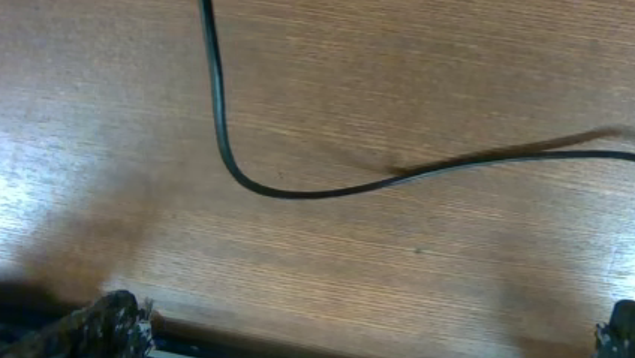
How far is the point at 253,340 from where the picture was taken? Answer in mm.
350 millimeters
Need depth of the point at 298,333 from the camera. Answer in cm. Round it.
34 centimeters
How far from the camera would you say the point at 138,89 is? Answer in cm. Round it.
33 centimeters
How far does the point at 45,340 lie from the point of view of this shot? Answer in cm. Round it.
8 centimeters
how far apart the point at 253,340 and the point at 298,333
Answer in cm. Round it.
3 centimeters
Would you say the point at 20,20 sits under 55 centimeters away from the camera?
yes
